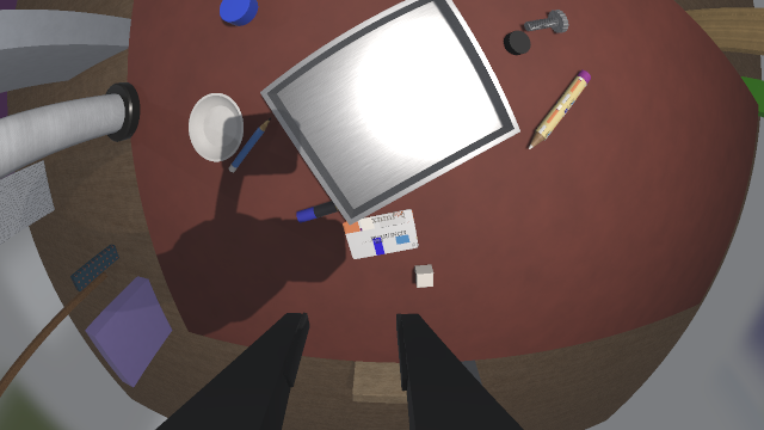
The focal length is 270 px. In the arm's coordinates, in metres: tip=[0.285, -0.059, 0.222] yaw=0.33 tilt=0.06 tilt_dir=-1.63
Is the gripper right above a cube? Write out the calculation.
Cube: pixel (424, 276)
Spot straight below the gripper: (373, 165)
Gap right in the picture ≈ 0.061 m
Gap up in the picture ≈ -0.136 m
Picture right, in the arm's axes = (cos(yaw), sin(yaw)) = (cos(0.33), sin(0.33)) = (0.946, 0.324)
Picture up, in the arm's axes = (-sin(yaw), cos(yaw)) = (-0.324, 0.946)
Move = gap right × picture right + gap up × picture up = 0.061 × (0.946, 0.324) + (-0.136) × (-0.324, 0.946) = (0.102, -0.109) m
New position = tip + move = (0.285, -0.059) + (0.102, -0.109) = (0.387, -0.168) m
Length of the move = √(0.102² + (-0.109)²) = 0.149 m
Lined up (within 0.02 m)? 0.149 ≥ 0.02, so no
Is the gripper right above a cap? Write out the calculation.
Cap: pixel (517, 42)
Spot straight below the gripper: (373, 165)
Gap right in the picture ≈ 0.157 m
Gap up in the picture ≈ 0.147 m
Picture right, in the arm's axes = (cos(yaw), sin(yaw)) = (cos(0.33), sin(0.33)) = (0.946, 0.324)
Picture up, in the arm's axes = (-sin(yaw), cos(yaw)) = (-0.324, 0.946)
Move = gap right × picture right + gap up × picture up = 0.157 × (0.946, 0.324) + 0.147 × (-0.324, 0.946) = (0.101, 0.190) m
New position = tip + move = (0.285, -0.059) + (0.101, 0.190) = (0.386, 0.131) m
Length of the move = √(0.101² + 0.190²) = 0.215 m
Lined up (within 0.02 m)? 0.215 ≥ 0.02, so no
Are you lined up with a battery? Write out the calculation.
Battery: pixel (316, 212)
Spot straight below the gripper: (373, 165)
Gap right in the picture ≈ -0.067 m
Gap up in the picture ≈ -0.050 m
Picture right, in the arm's axes = (cos(yaw), sin(yaw)) = (cos(0.33), sin(0.33)) = (0.946, 0.324)
Picture up, in the arm's axes = (-sin(yaw), cos(yaw)) = (-0.324, 0.946)
Move = gap right × picture right + gap up × picture up = -0.067 × (0.946, 0.324) + (-0.050) × (-0.324, 0.946) = (-0.047, -0.069) m
New position = tip + move = (0.285, -0.059) + (-0.047, -0.069) = (0.238, -0.128) m
Length of the move = √((-0.047)² + (-0.069)²) = 0.083 m
Lined up (within 0.02 m)? 0.083 ≥ 0.02, so no
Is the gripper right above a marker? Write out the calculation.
Marker: pixel (560, 108)
Spot straight below the gripper: (373, 165)
Gap right in the picture ≈ 0.219 m
Gap up in the picture ≈ 0.079 m
Picture right, in the arm's axes = (cos(yaw), sin(yaw)) = (cos(0.33), sin(0.33)) = (0.946, 0.324)
Picture up, in the arm's axes = (-sin(yaw), cos(yaw)) = (-0.324, 0.946)
Move = gap right × picture right + gap up × picture up = 0.219 × (0.946, 0.324) + 0.079 × (-0.324, 0.946) = (0.182, 0.146) m
New position = tip + move = (0.285, -0.059) + (0.182, 0.146) = (0.467, 0.087) m
Length of the move = √(0.182² + 0.146²) = 0.233 m
Lined up (within 0.02 m)? 0.233 ≥ 0.02, so no
